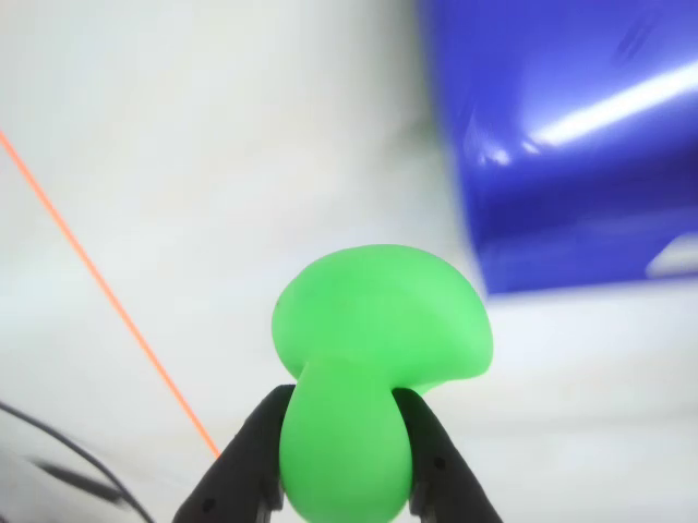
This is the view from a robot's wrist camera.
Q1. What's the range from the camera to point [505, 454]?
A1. 0.205 metres

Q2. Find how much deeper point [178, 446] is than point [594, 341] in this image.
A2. 0.140 metres

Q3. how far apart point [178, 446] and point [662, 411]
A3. 0.317 metres

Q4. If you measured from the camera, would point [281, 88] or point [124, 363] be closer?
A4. point [281, 88]

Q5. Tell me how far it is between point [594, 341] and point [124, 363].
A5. 0.309 metres

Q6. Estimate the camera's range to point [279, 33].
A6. 0.193 metres

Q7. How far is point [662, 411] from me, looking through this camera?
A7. 0.171 metres

